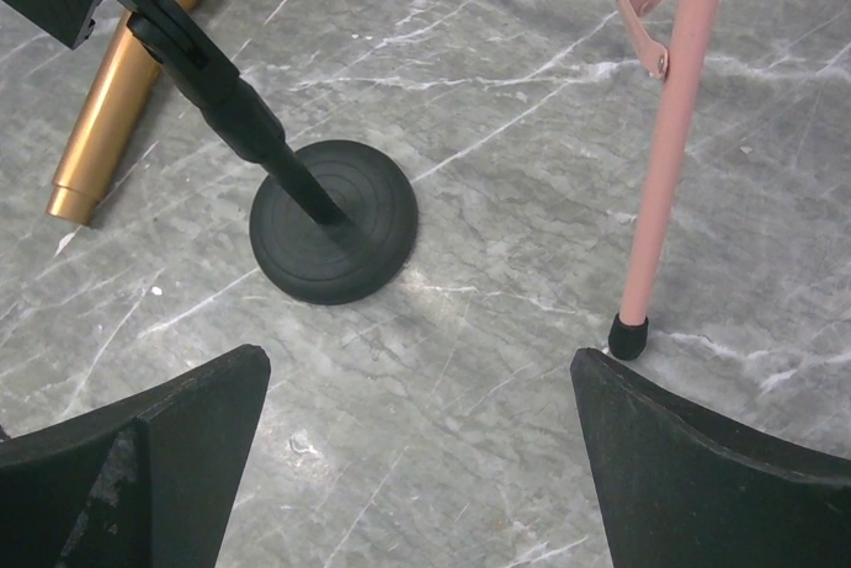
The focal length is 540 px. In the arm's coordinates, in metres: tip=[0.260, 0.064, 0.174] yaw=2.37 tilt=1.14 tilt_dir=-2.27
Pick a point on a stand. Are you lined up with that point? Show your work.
Stand: pixel (674, 67)
Going straight down, the gripper lands at: (471, 400)
Gap right in the picture ≈ 0.091 m
Gap up in the picture ≈ 0.113 m
Picture right, in the arm's axes = (cos(yaw), sin(yaw)) = (cos(2.37), sin(2.37)) = (-0.717, 0.697)
Picture up, in the arm's axes = (-sin(yaw), cos(yaw)) = (-0.697, -0.717)
Move = gap right * picture right + gap up * picture up = 0.091 * (-0.717, 0.697) + 0.113 * (-0.697, -0.717) = (-0.144, -0.018) m
Target = tip + move = (0.260, 0.064) + (-0.144, -0.018) = (0.116, 0.046) m
Distance to move = sqrt((-0.144)^2 + (-0.018)^2) = 0.145 m
Lined up (within 0.02 m)? 0.145 >= 0.02, so no
